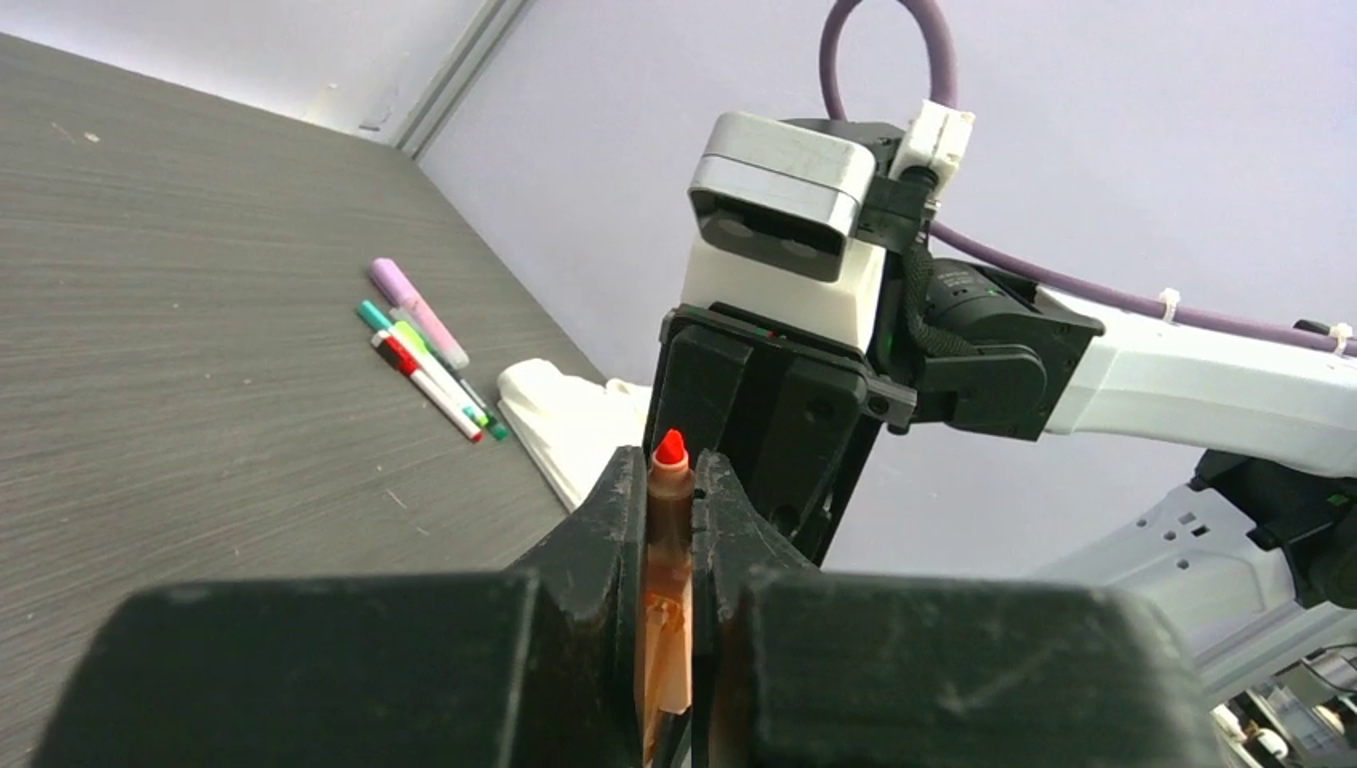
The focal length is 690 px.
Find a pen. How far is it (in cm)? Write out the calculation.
Location: (388, 348)
Edges: (376, 334), (481, 439)
Apparent span = √((481 - 376)² + (439 - 334)²) = 148 px
Physical span ≈ 11.1 cm
Distance from the camera = focal length · physical span / apparent span = 690 · 11.1 / 148 = 51.8 cm
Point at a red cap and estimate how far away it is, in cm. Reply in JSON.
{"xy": [666, 452], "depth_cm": 12.7}
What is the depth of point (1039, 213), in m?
0.65
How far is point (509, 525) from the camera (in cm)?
48.5
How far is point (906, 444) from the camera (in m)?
0.72
